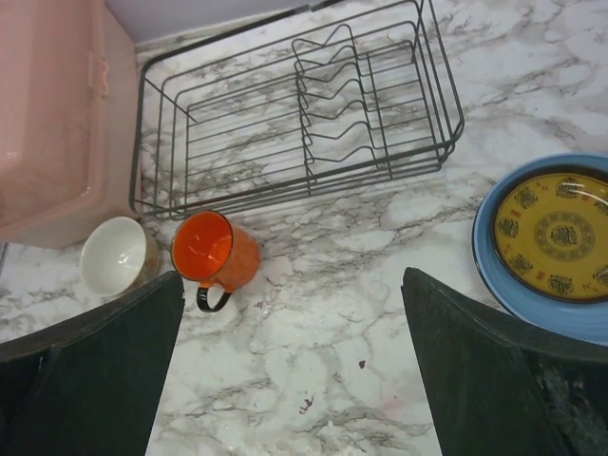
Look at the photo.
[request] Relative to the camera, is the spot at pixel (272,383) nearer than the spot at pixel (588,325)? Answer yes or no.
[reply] no
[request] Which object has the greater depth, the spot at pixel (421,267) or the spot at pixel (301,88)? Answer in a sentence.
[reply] The spot at pixel (301,88) lies farther out.
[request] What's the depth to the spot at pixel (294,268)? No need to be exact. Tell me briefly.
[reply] Looks like 50 centimeters.
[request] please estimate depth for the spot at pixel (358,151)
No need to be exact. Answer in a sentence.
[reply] It's roughly 52 centimeters from the lens.
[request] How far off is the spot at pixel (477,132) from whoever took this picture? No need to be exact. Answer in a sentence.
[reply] It's about 48 centimeters away.
